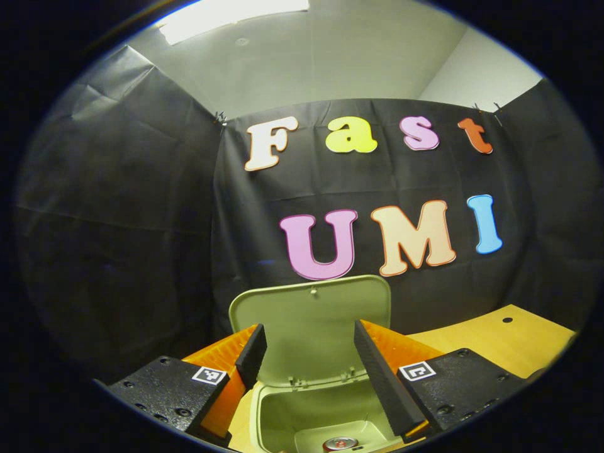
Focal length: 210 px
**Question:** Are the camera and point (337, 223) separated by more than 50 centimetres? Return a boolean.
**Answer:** true

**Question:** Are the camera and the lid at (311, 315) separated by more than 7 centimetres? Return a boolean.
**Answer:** true

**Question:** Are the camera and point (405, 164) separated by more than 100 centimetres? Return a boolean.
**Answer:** false

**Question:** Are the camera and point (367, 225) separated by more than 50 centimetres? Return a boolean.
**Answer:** true

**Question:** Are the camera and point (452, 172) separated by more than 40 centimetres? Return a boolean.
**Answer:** true

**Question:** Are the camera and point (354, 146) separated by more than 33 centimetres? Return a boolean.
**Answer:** true

